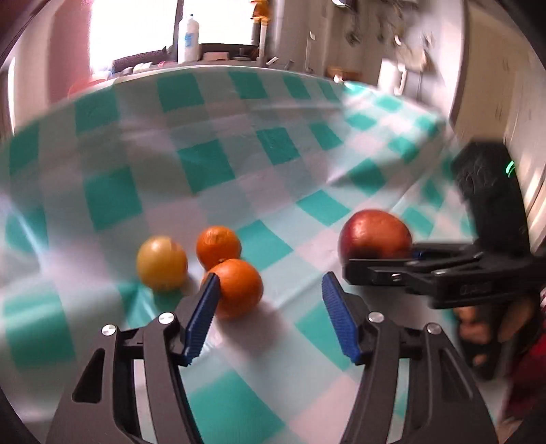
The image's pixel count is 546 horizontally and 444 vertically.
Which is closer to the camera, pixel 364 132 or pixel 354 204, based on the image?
pixel 354 204

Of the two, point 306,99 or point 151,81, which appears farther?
point 306,99

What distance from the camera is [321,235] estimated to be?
0.744 feet

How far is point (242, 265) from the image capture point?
0.138m

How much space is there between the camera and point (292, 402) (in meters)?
0.103

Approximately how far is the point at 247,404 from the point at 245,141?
274mm

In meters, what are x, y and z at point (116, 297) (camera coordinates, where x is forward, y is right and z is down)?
(0.132, -0.129, 0.060)

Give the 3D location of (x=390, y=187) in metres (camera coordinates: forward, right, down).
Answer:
(0.312, 0.200, -0.064)

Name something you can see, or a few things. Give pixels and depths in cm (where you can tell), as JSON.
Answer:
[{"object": "white bottle", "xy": [187, 37]}, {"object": "yellow fruit", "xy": [162, 263], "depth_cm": 14.2}]

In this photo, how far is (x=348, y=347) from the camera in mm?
68

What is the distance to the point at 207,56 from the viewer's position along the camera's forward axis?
0.682 m

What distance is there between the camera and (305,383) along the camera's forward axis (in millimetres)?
113

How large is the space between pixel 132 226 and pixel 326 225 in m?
0.209

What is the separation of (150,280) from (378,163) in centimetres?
35.2

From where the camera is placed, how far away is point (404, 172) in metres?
0.312

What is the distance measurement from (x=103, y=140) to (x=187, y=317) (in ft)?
0.684

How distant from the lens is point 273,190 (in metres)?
0.259

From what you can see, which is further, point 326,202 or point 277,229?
point 326,202
